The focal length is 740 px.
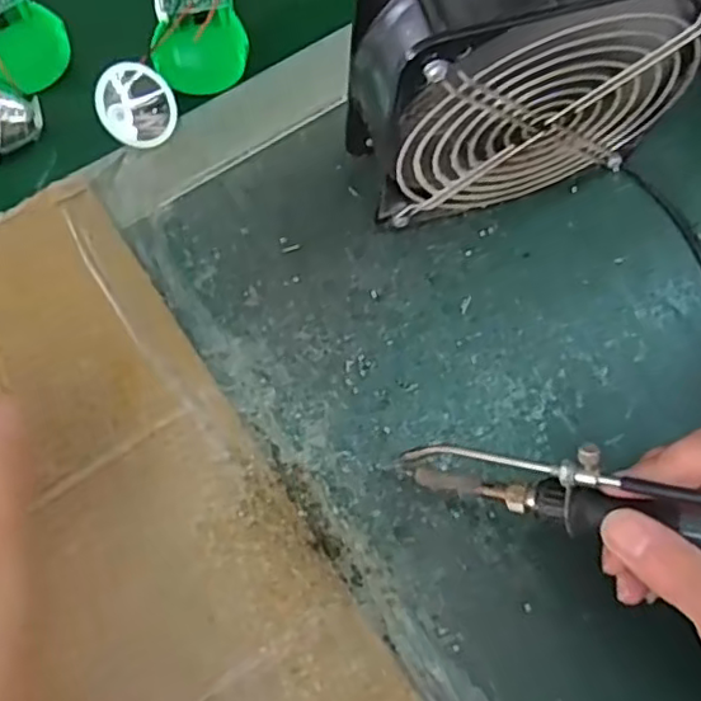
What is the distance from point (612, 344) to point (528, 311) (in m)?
0.045

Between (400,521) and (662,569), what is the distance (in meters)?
0.117

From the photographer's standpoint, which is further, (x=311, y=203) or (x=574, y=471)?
(x=311, y=203)

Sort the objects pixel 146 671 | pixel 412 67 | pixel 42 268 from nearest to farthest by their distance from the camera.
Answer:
pixel 412 67 < pixel 146 671 < pixel 42 268

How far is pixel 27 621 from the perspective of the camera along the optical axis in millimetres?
270

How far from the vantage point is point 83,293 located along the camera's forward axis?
363 millimetres

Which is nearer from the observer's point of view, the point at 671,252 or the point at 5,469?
the point at 5,469

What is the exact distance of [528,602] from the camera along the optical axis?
34.1cm

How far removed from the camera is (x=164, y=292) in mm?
366

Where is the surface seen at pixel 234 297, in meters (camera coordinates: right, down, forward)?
(-0.058, -0.027, 0.370)

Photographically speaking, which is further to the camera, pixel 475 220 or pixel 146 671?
pixel 475 220

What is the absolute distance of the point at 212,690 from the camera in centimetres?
32.3

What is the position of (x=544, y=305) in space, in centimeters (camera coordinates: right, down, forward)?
(9.9, -2.3, 37.9)

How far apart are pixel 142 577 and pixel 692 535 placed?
0.224 metres

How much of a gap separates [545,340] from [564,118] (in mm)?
111

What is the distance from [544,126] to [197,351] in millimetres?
191

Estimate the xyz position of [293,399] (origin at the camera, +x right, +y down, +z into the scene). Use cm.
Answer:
(-2.7, 2.3, 36.1)

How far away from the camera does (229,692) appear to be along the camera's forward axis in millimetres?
323

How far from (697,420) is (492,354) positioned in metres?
0.105

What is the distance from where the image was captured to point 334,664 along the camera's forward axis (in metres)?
0.327

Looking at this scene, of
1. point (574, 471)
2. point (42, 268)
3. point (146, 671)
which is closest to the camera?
point (574, 471)

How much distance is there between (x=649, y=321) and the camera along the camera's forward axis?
0.380m

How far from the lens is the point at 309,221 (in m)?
0.384
